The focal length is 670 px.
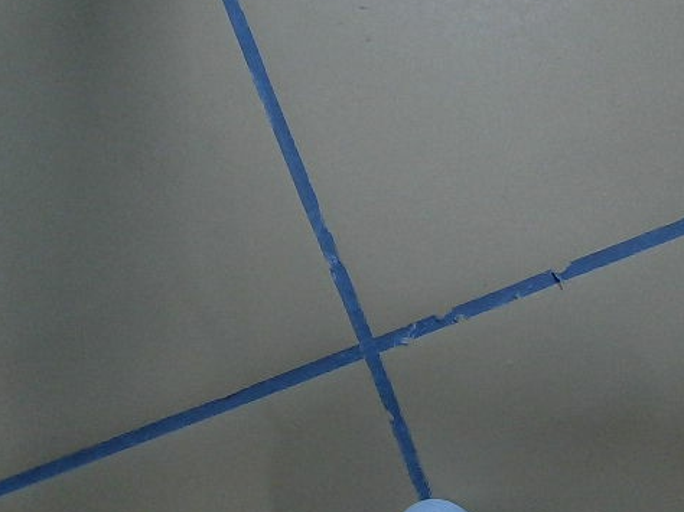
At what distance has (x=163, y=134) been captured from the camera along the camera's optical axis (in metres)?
0.449

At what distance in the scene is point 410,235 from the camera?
16.77 inches

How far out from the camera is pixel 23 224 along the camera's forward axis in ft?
1.513

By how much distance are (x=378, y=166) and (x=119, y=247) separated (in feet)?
0.589

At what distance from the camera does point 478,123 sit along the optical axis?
42.2 cm

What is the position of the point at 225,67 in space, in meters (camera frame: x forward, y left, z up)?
(0.445, 0.076, 0.124)

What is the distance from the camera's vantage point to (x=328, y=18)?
1.431 feet

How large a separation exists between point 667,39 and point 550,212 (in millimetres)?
132

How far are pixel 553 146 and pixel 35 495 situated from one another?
40.8 cm

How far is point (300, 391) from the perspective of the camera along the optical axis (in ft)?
1.421

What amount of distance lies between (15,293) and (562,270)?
35.9 cm

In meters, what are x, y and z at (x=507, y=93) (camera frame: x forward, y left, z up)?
(0.420, -0.105, 0.104)

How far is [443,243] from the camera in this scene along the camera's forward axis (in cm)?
42.3

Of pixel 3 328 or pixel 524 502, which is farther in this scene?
pixel 3 328

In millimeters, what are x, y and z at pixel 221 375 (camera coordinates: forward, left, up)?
(441, 78, -78)

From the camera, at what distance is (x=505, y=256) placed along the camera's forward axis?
0.418 metres

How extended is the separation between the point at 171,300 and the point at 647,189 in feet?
1.029

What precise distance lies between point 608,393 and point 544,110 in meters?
0.183

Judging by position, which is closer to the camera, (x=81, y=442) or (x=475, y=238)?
(x=475, y=238)

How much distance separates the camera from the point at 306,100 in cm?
43.7
